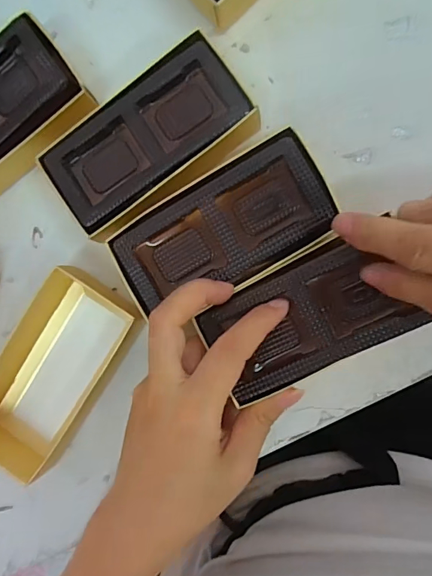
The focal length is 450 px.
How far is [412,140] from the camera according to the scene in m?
0.250

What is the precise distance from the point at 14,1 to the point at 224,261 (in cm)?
21.9

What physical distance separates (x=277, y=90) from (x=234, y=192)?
7.5 cm

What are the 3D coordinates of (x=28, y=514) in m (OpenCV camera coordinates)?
(-0.119, 0.144, 0.281)

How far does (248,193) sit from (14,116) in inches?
5.40

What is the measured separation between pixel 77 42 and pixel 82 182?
102 mm

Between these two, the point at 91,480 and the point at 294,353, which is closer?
the point at 294,353

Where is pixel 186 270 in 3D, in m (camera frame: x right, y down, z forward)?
(-0.016, -0.009, 0.244)

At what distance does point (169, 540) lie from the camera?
0.217 m

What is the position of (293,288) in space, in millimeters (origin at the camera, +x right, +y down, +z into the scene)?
(38, 0, 222)

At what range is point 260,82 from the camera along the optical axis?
26.6 cm

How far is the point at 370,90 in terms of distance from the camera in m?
0.257

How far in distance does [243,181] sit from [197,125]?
0.041 meters

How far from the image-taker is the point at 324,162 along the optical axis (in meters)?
0.259

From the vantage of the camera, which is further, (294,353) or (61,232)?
(61,232)

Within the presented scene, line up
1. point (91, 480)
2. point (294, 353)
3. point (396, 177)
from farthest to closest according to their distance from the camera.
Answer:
point (91, 480)
point (396, 177)
point (294, 353)

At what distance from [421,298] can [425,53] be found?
0.511 ft

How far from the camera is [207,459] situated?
8.17 inches

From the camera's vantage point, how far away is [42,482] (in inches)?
10.87

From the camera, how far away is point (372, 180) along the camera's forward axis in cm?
25.3

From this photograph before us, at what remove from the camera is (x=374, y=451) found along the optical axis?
0.350 metres

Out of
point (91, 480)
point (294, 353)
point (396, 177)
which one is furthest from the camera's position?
point (91, 480)
